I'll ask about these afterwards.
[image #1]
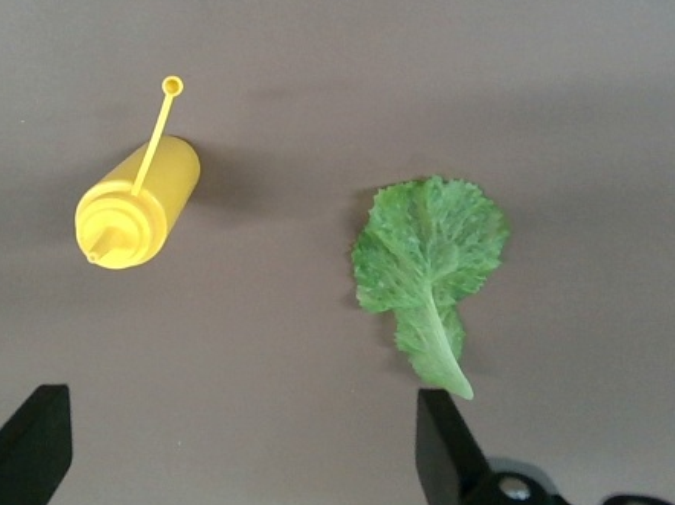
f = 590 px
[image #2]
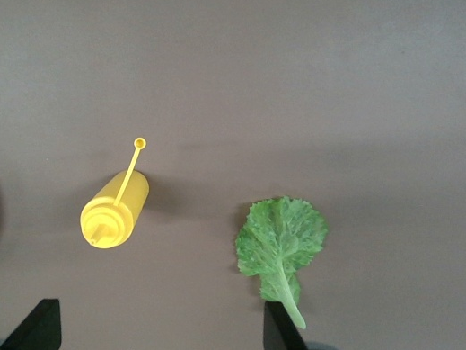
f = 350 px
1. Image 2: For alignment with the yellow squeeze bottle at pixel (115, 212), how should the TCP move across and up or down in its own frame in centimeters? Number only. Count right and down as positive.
-5.0, -1.8
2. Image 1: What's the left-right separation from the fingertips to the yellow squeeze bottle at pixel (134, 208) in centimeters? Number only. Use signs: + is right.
-6.3
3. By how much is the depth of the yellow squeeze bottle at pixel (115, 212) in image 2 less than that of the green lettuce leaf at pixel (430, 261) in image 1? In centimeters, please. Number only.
14.1
